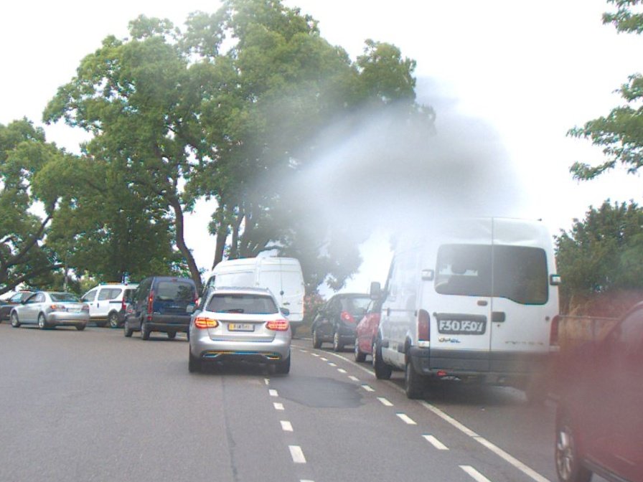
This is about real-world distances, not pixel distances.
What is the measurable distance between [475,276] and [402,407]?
4227 millimetres

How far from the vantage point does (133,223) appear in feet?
188

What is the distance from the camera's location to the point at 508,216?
52.3ft

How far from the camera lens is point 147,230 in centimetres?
5529

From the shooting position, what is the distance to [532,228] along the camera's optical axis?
15839 mm

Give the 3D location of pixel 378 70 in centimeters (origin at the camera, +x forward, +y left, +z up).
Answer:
(4886, -236, 679)

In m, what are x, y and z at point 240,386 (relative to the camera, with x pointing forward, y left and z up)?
(16.79, 1.19, -2.03)

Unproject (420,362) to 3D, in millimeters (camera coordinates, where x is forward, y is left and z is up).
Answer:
(15710, -1328, -1570)

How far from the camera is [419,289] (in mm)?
15986

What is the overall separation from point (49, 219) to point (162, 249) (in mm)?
8315

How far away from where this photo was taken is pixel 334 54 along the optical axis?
157 ft

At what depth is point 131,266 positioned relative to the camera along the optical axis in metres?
56.4

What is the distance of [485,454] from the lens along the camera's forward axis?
11.0m

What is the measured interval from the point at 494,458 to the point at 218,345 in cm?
886

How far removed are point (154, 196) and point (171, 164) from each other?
259 inches

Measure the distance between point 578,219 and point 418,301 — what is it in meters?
28.9

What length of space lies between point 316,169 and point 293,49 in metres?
8.35

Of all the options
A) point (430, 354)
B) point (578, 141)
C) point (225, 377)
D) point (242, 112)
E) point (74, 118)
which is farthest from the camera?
point (74, 118)

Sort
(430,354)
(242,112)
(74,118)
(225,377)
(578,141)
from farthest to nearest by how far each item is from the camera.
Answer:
(74,118), (242,112), (578,141), (225,377), (430,354)

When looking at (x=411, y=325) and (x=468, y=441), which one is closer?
(x=468, y=441)

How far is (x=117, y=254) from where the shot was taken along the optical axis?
56.2m

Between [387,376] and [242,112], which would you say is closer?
[387,376]

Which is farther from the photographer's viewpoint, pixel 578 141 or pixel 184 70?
pixel 184 70
